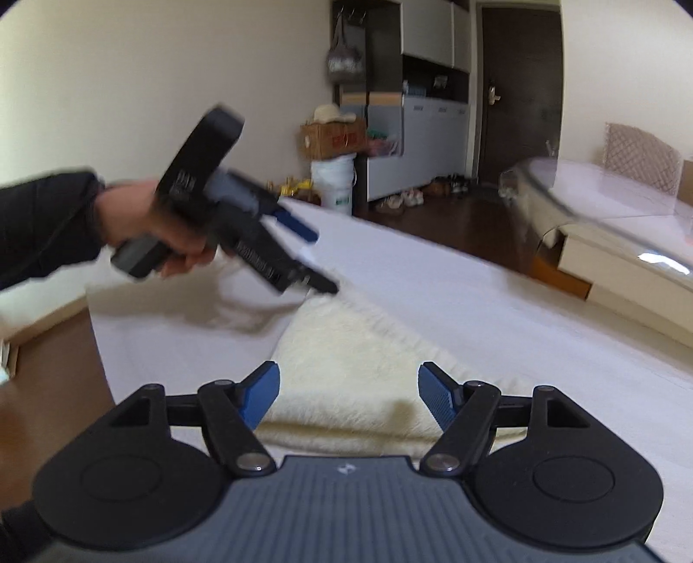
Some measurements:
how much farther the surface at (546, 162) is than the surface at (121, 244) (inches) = 12.0
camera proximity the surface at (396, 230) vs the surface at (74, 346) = surface at (74, 346)
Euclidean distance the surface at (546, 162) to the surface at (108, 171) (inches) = 71.8
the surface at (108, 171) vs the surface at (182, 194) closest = surface at (182, 194)
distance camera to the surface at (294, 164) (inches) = 80.4
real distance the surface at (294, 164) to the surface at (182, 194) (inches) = 79.0
